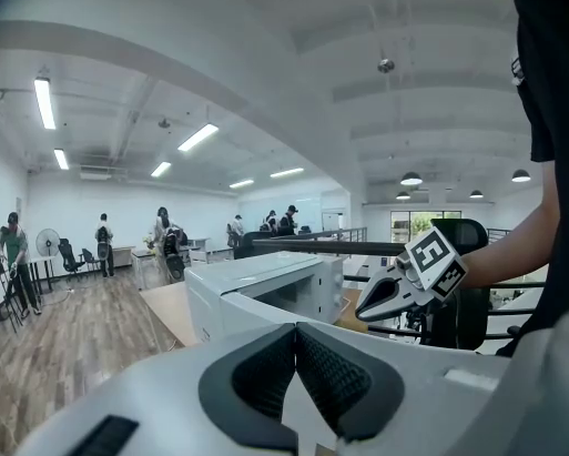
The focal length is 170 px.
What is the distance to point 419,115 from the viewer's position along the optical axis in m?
2.357

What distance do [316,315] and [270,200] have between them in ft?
17.267

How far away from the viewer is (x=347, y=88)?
7.071ft

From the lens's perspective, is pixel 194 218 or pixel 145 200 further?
pixel 194 218

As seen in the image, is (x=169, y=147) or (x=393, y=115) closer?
(x=393, y=115)

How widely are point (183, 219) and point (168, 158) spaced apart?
202.1cm

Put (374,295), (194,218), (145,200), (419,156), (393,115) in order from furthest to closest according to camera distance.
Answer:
(194,218)
(145,200)
(419,156)
(393,115)
(374,295)

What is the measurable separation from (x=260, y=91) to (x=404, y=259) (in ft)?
5.423

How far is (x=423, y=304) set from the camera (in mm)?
188

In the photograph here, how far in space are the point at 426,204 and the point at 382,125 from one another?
11.351ft

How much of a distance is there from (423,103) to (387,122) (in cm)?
79.8

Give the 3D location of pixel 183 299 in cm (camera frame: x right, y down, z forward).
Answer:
(-56.1, 38.3, 80.8)

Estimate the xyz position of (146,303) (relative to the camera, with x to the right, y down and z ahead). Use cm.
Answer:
(-74.8, 39.3, 71.8)

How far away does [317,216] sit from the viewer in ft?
17.045

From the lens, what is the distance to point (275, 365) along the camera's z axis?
75mm

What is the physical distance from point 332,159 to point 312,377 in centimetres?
310.5

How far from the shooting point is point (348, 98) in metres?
2.350

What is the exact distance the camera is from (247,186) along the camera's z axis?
18.967ft

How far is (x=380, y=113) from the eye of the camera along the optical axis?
101.08 inches

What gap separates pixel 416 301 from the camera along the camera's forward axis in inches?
7.87

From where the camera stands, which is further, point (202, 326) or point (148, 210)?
point (148, 210)

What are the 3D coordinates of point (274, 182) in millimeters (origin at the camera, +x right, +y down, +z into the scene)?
(-347, -1547, 5611)

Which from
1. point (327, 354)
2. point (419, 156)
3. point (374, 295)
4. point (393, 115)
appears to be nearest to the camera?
point (327, 354)
